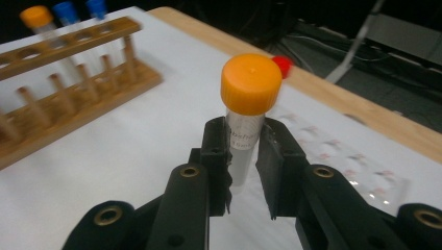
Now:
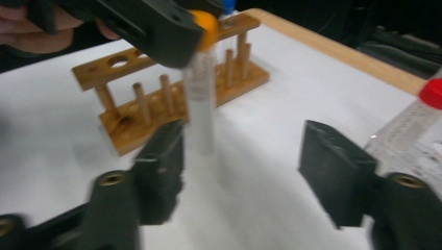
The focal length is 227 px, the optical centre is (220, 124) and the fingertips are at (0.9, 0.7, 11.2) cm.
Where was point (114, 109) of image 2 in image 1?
out of view
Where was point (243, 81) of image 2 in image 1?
[132, 84]
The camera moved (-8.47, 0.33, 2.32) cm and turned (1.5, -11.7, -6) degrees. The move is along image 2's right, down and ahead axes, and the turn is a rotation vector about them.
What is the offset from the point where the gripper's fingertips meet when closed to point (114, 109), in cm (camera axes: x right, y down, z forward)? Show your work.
Match in image 1: out of view, so can't triangulate
Estimated depth ≈ 26.8 cm
Right of the camera = (x - centre x) × depth / focal length = (114 - 220) × 26.8 / 227 = -12.5 cm
Down from the camera = (y - centre y) × depth / focal length = (109 - 124) × 26.8 / 227 = -1.8 cm
Offset = (right, down, depth) - fingertips = (-12.5, -1.8, 26.8) - (0.9, 0.7, 11.2) = (-13.4, -2.5, 15.6) cm
If I closed now, would that point be between the fingertips? no
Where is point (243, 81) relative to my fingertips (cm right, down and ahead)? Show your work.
Match in image 1: (132, 84)
Lens distortion: small
Corrected for the turn = (132, 84) rotated by (-1.5, 11.7, 6) degrees = (186, 86)
Disparity in x = 186 - 243 = -57 px
Pixels from centre = 186 - 220 = -34 px
Depth = (focal length × move right - pixels from centre × move ahead) / disparity = (227 × (-8.47) - (-34) × 2.32) / (-57) = (-1922.69 - (-78.88)) / (-57) = -1843.81 / (-57) = 32.3 cm
Right of the camera = (x - centre x) × depth / focal length = (243 - 220) × 32.3 / 227 = 3.3 cm
Down from the camera = (y - centre y) × depth / focal length = (81 - 124) × 32.3 / 227 = -6.1 cm
Offset = (right, down, depth) - fingertips = (3.3, -6.1, 32.3) - (0.9, 0.7, 11.2) = (2.4, -6.8, 21.1) cm
If I closed now, would that point be between the fingertips? no
